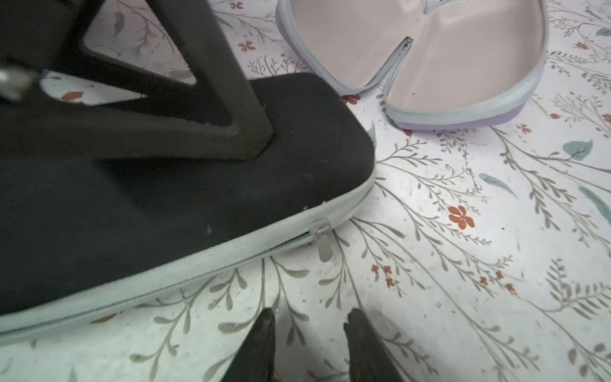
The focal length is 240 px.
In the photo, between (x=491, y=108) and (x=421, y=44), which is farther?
(x=421, y=44)

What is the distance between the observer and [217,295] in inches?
4.21

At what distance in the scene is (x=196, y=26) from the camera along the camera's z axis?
0.062 m

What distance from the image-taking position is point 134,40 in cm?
18.8

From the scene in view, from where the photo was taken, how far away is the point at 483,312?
11.2 centimetres

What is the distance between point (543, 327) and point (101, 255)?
183 millimetres

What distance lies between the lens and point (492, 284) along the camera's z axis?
0.118 m

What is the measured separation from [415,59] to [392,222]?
141mm

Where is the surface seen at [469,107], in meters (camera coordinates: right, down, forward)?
(0.084, -0.040, 0.120)

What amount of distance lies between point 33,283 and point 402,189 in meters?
0.156

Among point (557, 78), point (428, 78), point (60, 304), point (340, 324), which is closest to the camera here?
point (60, 304)

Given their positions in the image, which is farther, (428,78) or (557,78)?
(557,78)

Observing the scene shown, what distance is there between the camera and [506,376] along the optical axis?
100mm

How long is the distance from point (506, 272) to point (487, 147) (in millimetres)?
82

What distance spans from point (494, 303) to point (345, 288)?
2.86 inches

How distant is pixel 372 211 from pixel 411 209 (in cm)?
2.3

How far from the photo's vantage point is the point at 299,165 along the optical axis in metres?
0.098

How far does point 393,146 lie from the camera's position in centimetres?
15.7

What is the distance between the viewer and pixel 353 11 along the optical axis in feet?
0.637

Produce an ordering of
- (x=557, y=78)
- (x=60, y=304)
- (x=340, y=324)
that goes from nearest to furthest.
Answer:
(x=60, y=304) → (x=340, y=324) → (x=557, y=78)

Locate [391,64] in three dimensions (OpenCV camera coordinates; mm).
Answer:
(67, -92, 184)

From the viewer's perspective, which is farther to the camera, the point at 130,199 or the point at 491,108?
the point at 491,108

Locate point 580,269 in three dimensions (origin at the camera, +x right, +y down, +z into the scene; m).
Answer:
(0.147, 0.039, 0.126)
